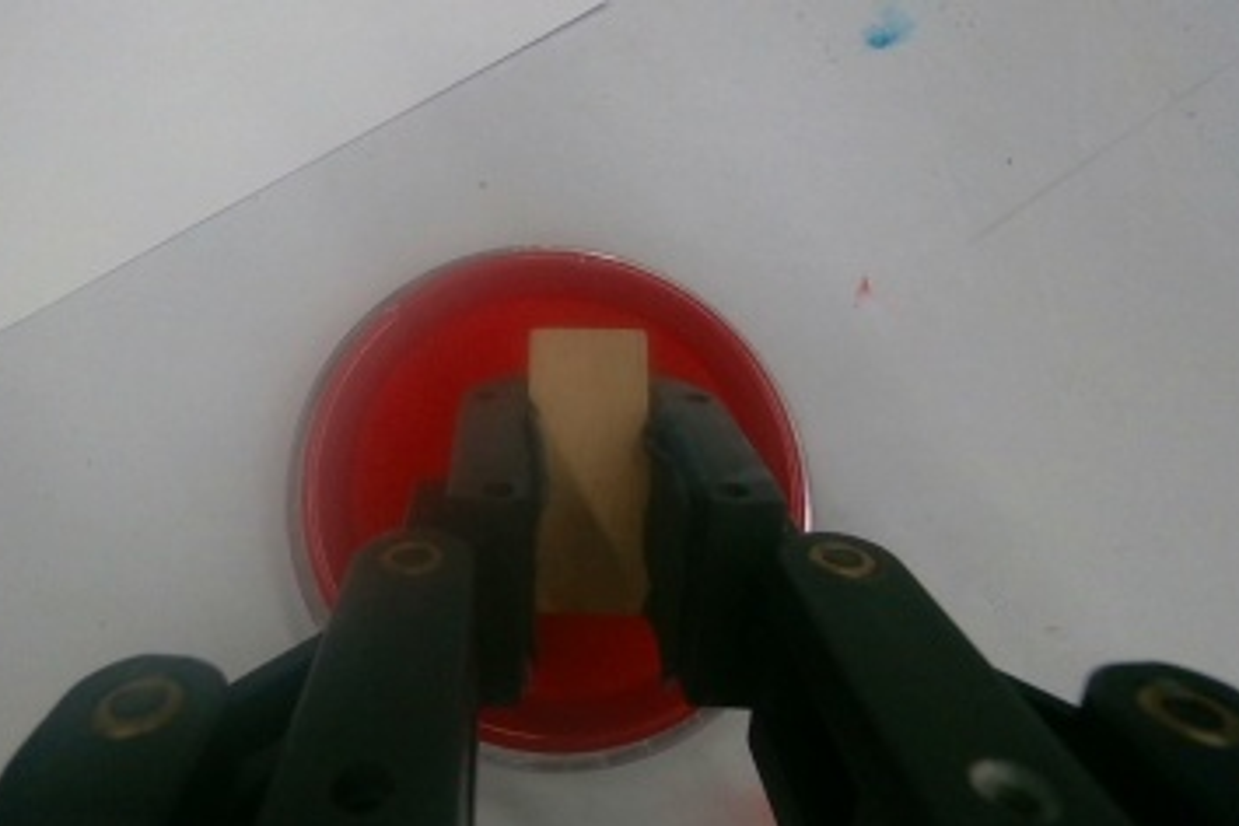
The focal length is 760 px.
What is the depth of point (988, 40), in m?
0.161
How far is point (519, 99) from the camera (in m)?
0.145
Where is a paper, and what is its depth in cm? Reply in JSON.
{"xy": [19, 134], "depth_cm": 13.4}
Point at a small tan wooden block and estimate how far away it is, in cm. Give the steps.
Position in the image: (589, 362)
Endpoints: (586, 329), (594, 609)
Size in the image = √((594 - 586)² + (609 - 329)²) = 280 px
Actual size ≈ 3.4 cm
Depth = focal length · actual size / size in the image = 760 · 3.4 / 280 = 9.2 cm
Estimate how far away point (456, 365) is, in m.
0.120
